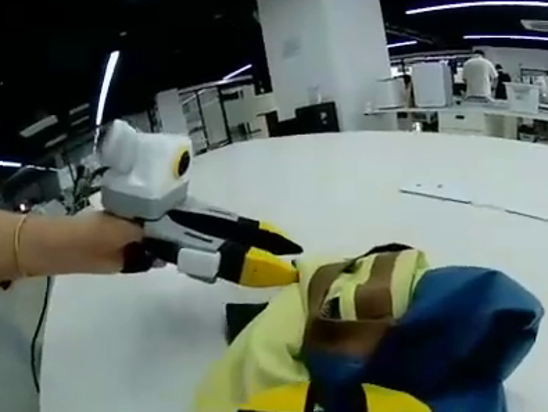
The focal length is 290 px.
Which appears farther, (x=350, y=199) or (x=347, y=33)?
(x=347, y=33)

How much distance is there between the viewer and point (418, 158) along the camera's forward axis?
0.604 metres

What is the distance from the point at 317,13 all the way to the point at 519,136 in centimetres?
340.0

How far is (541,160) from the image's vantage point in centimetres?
46.3

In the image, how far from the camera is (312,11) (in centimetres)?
248.4

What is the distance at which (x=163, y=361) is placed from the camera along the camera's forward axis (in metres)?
0.210

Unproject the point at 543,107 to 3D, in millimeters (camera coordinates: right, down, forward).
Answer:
(1966, -884, 1437)

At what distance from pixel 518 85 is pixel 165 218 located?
2.314m

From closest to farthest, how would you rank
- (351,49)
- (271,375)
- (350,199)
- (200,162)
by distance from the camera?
(271,375), (350,199), (200,162), (351,49)

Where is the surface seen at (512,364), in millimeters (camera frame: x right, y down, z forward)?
(97, 63, 77)

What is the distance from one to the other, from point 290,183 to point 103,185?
1.434ft

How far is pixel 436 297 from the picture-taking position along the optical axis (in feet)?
0.369

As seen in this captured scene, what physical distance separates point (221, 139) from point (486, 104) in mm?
5807

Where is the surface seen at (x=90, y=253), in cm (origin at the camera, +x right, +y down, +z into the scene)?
(-16.5, 3.4, 22.0)

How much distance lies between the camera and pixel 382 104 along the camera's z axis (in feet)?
7.953

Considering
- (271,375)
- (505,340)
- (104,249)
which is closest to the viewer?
(505,340)

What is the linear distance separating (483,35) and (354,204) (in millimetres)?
6790

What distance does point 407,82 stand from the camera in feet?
7.696

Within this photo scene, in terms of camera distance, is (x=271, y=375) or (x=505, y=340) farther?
(x=271, y=375)

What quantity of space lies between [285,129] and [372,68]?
3.840ft

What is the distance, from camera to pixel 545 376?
94 mm

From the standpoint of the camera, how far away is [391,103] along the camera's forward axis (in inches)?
91.39

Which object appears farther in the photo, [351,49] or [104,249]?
[351,49]
